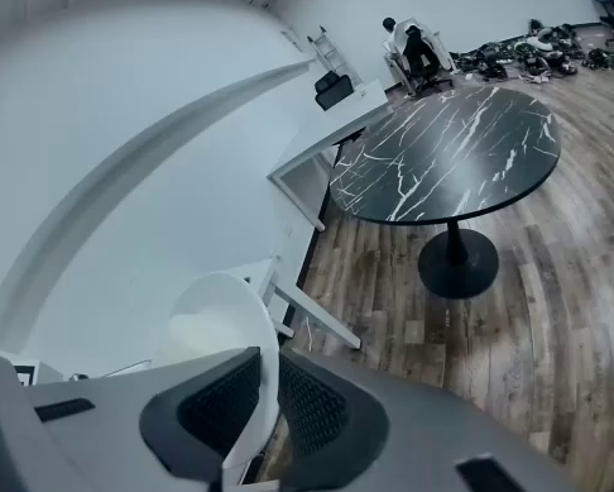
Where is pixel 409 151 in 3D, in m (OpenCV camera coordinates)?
(0.336, -0.298, 0.562)

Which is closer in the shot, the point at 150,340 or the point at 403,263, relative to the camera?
the point at 150,340

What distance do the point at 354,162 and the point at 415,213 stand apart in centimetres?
42.8

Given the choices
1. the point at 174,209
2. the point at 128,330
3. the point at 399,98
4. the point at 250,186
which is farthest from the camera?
the point at 399,98

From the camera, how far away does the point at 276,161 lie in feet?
5.268

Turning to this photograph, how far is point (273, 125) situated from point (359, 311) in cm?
178.1

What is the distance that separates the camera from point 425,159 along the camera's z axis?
0.494 meters

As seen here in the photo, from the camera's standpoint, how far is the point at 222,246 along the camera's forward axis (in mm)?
1082

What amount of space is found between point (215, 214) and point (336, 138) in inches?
34.95

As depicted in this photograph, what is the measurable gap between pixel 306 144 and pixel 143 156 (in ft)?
3.492

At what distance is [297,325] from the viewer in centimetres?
132.2

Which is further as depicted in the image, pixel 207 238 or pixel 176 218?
pixel 207 238

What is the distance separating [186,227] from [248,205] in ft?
1.572

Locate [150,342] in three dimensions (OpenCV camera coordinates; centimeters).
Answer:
(-73.6, 47.2, 66.8)

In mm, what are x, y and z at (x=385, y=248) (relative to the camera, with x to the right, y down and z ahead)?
(539, 15, 1295)

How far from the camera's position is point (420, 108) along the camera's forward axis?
695mm

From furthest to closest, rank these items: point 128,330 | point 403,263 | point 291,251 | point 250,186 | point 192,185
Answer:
point 291,251 > point 250,186 > point 403,263 > point 192,185 > point 128,330

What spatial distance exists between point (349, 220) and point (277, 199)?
0.661 metres

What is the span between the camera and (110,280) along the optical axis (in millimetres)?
578

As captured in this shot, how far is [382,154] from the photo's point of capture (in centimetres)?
65.2

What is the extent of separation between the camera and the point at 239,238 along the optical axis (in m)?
1.184

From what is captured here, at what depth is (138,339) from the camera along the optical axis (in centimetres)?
62.2

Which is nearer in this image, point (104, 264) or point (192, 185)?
point (104, 264)
